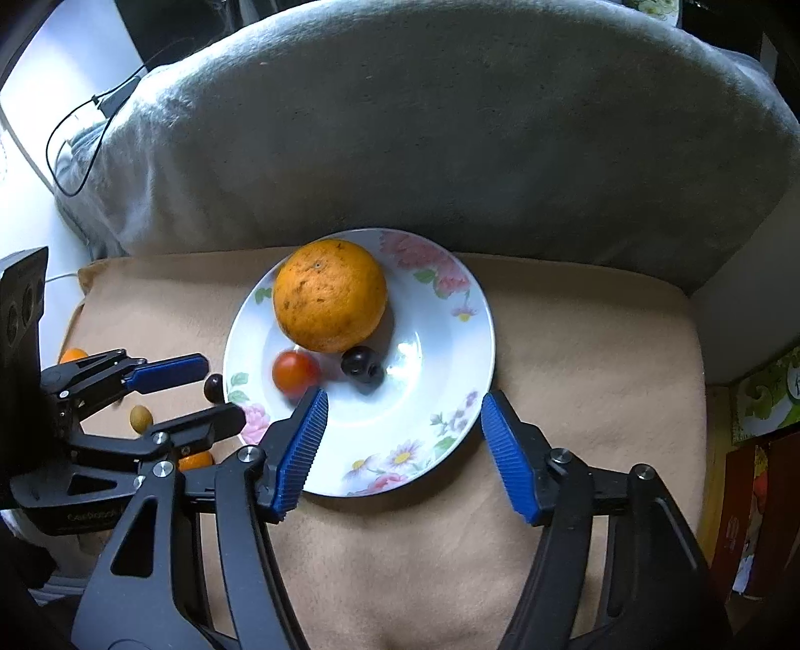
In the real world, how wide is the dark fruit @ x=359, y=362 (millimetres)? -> 26
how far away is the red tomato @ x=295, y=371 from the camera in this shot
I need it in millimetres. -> 187
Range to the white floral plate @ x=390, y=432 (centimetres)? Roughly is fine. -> 17
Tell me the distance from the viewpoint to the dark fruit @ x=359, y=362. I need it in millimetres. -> 180
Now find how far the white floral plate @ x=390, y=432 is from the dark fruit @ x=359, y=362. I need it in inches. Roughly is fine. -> 2
